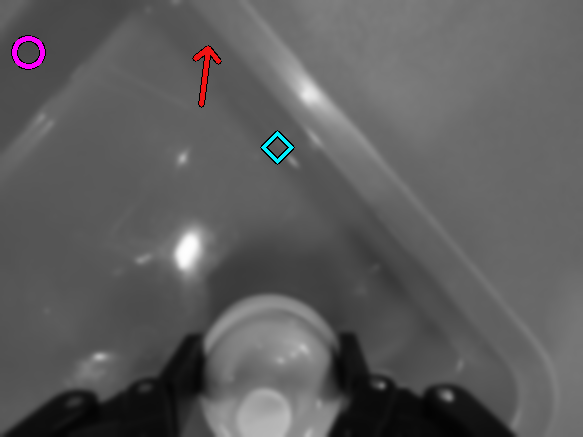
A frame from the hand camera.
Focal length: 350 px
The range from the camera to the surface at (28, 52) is 13.5 centimeters.
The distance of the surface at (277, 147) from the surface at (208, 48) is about 4.7 centimeters.
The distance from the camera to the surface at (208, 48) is 13.9 centimeters.
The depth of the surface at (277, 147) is 15.2 centimeters.
